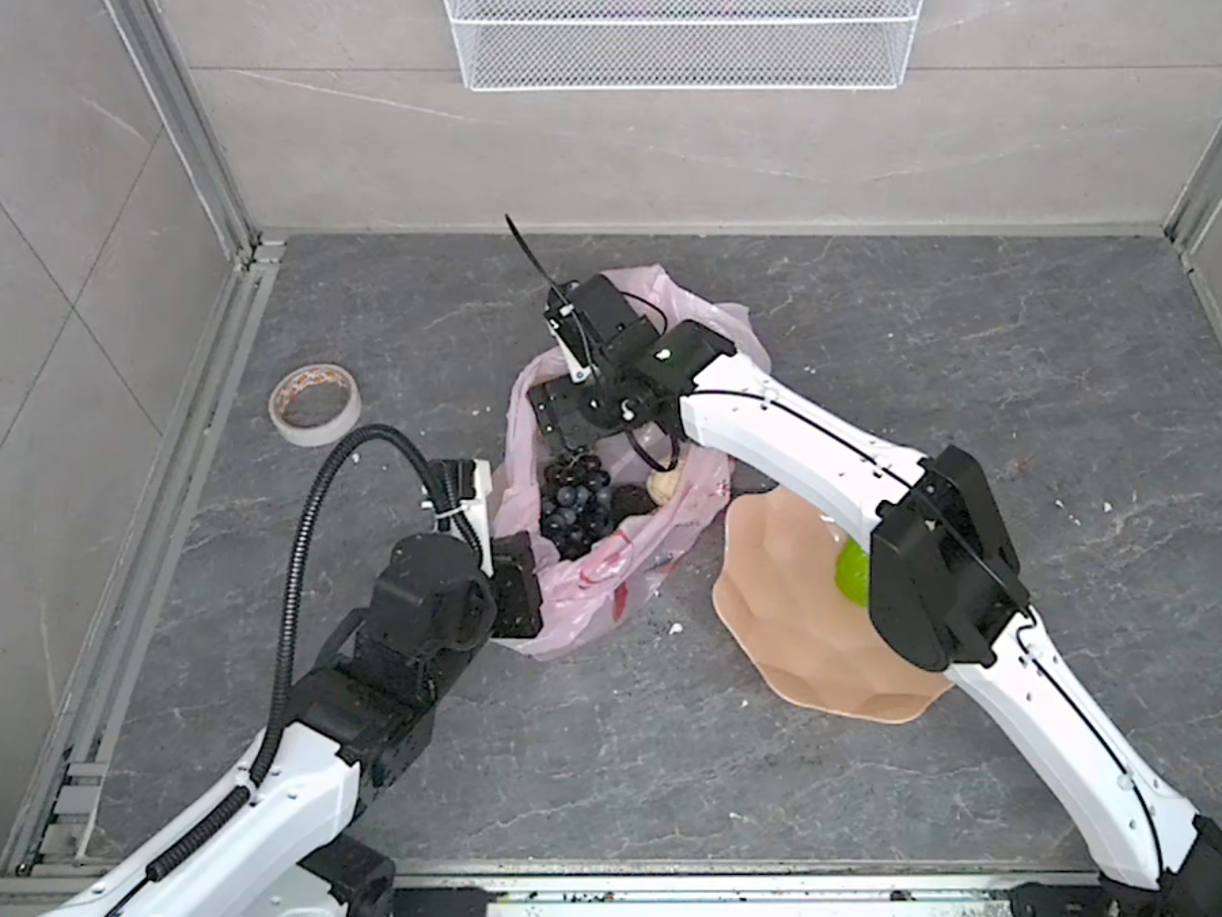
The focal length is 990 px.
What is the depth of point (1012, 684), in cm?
64.4
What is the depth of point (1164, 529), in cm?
97.7
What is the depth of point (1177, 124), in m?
1.150
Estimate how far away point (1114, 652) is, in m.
0.902
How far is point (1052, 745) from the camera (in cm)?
64.8
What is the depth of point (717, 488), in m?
0.889
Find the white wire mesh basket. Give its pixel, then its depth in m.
(546, 10), 0.955 m
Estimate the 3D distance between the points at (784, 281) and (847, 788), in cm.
56.4
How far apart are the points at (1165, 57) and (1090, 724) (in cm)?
74.5
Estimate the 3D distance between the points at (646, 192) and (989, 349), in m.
0.444
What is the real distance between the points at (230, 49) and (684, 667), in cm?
79.7
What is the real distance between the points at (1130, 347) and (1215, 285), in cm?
20.5
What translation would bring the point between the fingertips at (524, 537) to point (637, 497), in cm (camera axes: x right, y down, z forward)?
9.5, -1.7, 9.5
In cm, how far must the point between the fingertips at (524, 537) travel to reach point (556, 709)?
15.5
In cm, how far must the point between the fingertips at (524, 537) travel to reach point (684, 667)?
18.9
